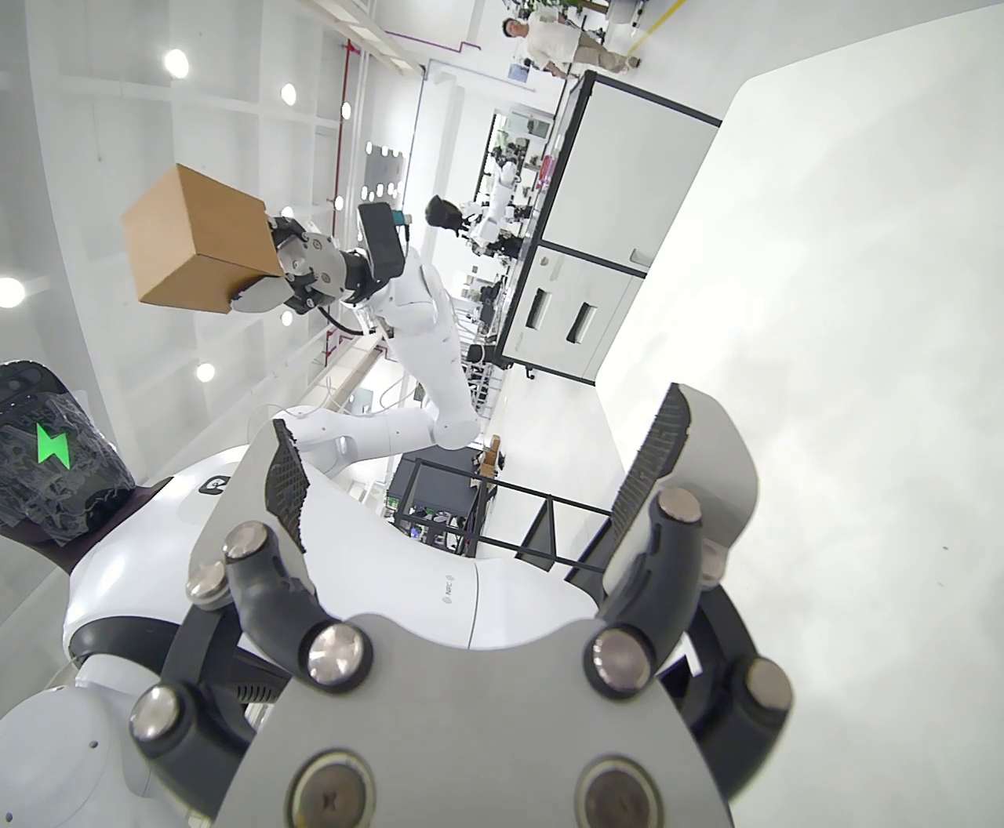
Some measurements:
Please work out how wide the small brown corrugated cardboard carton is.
4.3 inches.
